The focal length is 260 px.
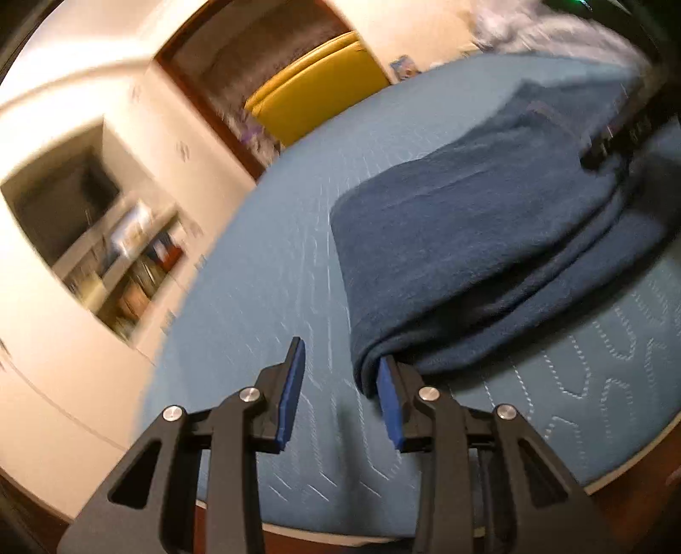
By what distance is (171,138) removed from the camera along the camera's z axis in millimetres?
1636

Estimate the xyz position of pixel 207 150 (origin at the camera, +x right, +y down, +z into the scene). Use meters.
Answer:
(-1.241, -1.189, 1.997)

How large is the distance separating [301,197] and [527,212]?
384 millimetres

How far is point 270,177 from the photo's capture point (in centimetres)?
92.2

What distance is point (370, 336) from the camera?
0.127 m

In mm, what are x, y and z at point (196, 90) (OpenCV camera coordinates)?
(-1464, -1901, 1835)

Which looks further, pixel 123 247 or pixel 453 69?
pixel 123 247

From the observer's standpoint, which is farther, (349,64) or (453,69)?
(349,64)

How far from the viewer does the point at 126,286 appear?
43.32 inches

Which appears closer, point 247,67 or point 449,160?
point 449,160

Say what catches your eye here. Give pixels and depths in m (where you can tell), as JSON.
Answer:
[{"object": "jeans", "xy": [467, 239]}, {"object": "yellow chair", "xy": [315, 98], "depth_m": 1.358}]

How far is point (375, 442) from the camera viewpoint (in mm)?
110

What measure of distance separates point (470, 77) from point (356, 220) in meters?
0.690

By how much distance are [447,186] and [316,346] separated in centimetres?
17.0

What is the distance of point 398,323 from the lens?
124 mm

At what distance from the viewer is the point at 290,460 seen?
12.6cm

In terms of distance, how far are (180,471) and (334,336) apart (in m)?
0.134

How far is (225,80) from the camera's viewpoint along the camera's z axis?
8.231 ft
